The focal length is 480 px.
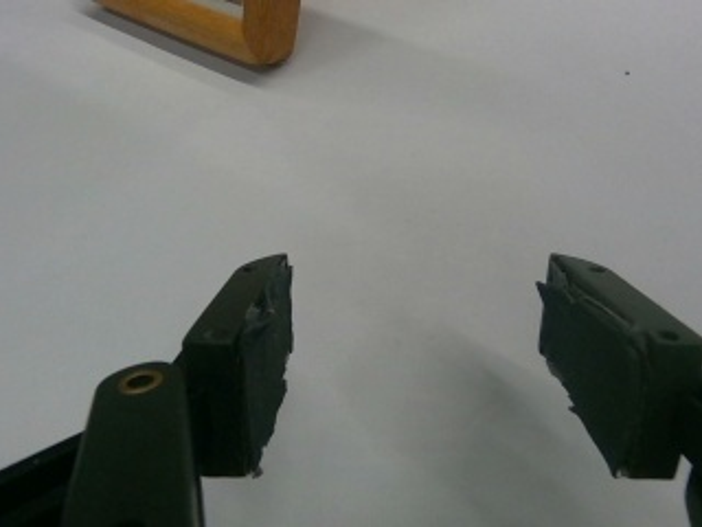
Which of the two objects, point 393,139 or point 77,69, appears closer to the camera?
point 393,139

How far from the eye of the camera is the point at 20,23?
9.45 inches

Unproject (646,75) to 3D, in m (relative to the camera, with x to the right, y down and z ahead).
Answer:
(0.125, -0.079, 0.193)

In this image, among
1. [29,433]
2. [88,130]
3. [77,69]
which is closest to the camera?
[29,433]

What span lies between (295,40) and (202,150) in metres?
0.077

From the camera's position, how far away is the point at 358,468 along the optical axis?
116mm

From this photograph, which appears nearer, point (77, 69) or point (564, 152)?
point (564, 152)

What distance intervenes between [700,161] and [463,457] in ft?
0.459

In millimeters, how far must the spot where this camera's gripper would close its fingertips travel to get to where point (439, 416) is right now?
35

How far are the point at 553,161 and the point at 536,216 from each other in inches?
1.09

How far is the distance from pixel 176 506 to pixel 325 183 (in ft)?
0.432

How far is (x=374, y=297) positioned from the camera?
14.2cm

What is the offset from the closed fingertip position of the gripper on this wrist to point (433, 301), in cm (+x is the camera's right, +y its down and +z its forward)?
(0.9, 0.5, 2.8)

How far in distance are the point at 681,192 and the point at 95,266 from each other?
0.643 ft

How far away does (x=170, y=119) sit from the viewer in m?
0.193

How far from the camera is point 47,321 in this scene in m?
0.144

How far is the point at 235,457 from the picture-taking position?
0.234 ft

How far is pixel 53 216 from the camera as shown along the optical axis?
16.7cm

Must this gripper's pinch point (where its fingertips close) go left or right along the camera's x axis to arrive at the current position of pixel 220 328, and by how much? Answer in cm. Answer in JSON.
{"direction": "left", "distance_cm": 3.4}

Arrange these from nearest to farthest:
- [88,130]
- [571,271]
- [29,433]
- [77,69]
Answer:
[571,271]
[29,433]
[88,130]
[77,69]

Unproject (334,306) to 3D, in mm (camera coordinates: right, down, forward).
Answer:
(-5, 13, 141)

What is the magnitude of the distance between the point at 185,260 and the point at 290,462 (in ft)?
0.235

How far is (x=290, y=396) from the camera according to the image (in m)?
0.127

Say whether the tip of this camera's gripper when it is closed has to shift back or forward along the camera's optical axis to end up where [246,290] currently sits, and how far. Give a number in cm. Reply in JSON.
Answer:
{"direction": "back", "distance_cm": 2.9}

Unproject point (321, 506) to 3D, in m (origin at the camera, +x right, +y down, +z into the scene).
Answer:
(-0.007, 0.057, 0.112)

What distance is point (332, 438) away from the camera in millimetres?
120

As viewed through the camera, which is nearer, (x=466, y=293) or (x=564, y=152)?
(x=466, y=293)
